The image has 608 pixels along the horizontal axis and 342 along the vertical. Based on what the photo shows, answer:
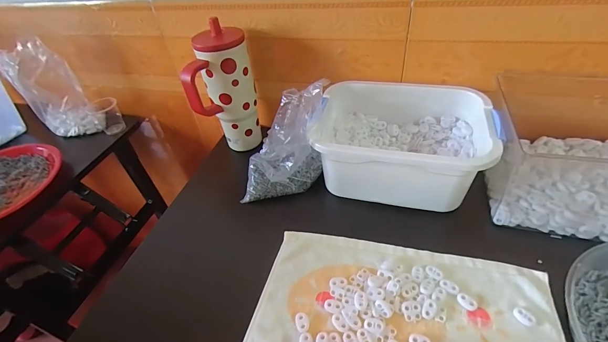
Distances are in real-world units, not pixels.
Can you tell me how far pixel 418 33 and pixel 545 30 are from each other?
0.17 metres

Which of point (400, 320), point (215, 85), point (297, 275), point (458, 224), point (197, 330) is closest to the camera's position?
point (400, 320)

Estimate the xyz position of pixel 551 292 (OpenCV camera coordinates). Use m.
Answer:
(0.297, 0.146, 0.371)

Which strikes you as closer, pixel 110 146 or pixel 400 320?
pixel 400 320

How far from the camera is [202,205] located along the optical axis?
63.0 centimetres

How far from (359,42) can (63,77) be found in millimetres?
649

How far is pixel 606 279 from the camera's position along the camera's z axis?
1.214 ft

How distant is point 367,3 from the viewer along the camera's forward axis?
46.5cm

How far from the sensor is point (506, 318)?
1.137ft

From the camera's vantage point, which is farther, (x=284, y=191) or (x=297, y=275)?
(x=284, y=191)

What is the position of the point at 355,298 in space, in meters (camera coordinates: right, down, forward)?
(0.061, 0.153, 0.371)

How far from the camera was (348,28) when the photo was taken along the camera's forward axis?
19.70 inches

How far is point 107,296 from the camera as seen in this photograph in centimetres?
48.2

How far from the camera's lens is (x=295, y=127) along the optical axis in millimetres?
495

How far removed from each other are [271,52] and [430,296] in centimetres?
47.4

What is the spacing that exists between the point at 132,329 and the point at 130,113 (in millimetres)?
501

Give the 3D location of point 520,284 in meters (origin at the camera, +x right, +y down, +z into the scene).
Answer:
(0.262, 0.137, 0.373)

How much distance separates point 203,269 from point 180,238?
114mm

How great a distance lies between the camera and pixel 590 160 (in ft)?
1.52

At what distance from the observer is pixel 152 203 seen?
0.90 m

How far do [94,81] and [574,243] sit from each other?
1076 mm

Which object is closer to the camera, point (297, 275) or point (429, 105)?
point (297, 275)

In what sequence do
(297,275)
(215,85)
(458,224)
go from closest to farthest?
(297,275)
(458,224)
(215,85)
